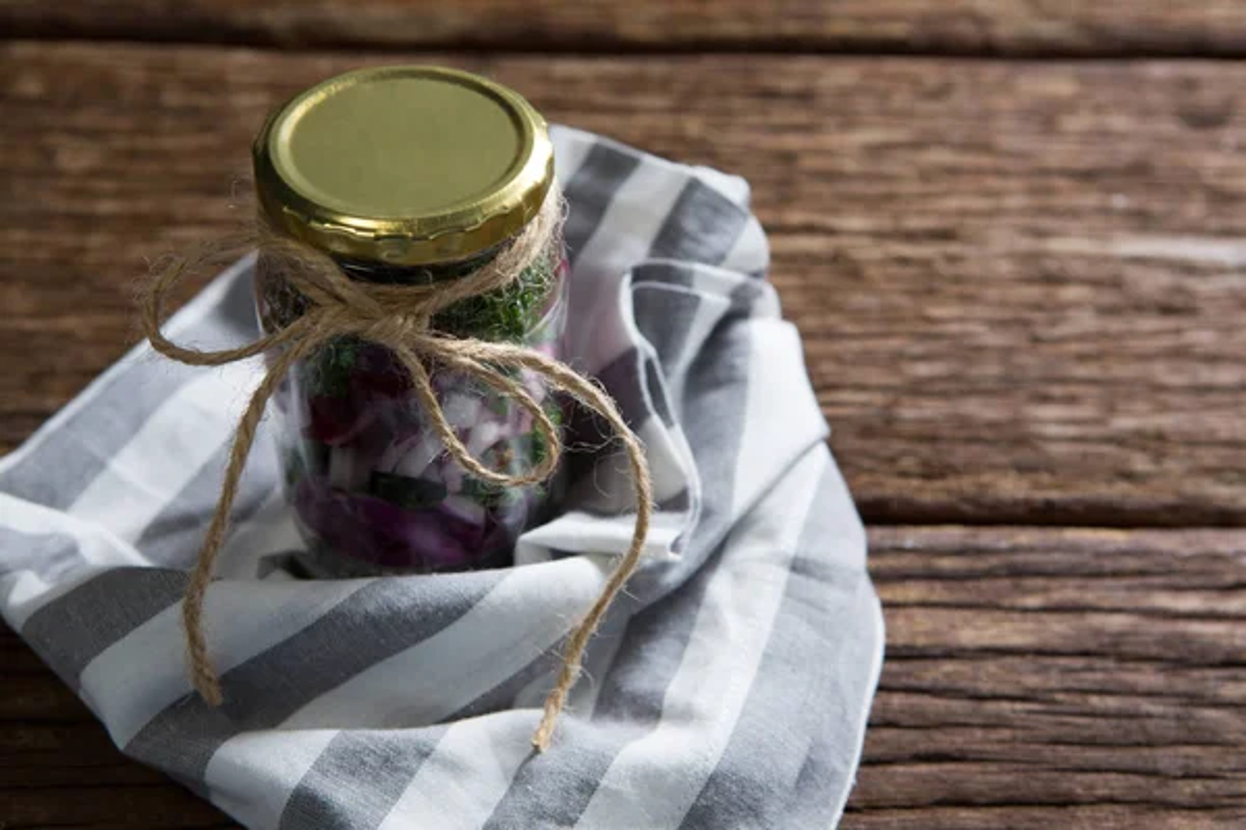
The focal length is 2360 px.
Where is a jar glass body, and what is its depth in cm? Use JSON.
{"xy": [393, 443], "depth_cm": 54.1}
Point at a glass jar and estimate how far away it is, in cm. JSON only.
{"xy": [410, 229], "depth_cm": 49.9}
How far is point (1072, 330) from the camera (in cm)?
66.9
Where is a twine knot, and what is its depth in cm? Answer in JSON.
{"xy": [414, 355], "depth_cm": 50.8}
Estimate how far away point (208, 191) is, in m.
0.703
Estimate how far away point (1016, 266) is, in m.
0.689
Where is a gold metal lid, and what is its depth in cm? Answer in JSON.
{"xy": [403, 164], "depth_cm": 51.7}
